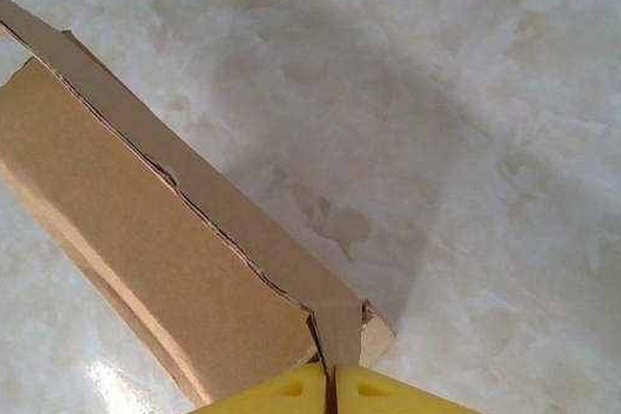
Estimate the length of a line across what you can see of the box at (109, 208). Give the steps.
Real span ≈ 5.1 cm
Edge pixels: (68, 254), (175, 136)
Span in the image = √((175 - 68)² + (254 - 136)²) = 159 px
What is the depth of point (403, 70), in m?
0.325
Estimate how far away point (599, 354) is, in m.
0.253
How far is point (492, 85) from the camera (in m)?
0.311
